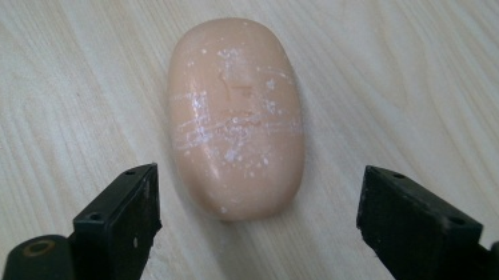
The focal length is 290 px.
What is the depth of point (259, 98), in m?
0.121
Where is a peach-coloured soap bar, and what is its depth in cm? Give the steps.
Pixel: (235, 110)
Edges: (223, 19), (248, 217)
Apparent size = √((248 - 223)² + (217 - 19)²) = 200 px
Physical size ≈ 8.9 cm
Distance = focal length × physical size / apparent size = 290 × 8.9 / 200 = 12.9 cm
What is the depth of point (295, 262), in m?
0.137
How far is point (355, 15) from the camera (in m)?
0.153
